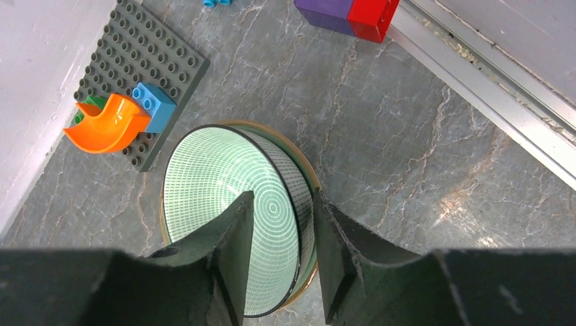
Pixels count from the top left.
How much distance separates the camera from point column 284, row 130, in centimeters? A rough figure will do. 23 cm
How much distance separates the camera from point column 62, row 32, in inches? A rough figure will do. 11 in
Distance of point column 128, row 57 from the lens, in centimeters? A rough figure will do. 29 cm
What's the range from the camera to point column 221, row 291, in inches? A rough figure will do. 3 in
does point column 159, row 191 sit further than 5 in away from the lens Yes
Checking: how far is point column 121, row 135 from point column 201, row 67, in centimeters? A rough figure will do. 9 cm
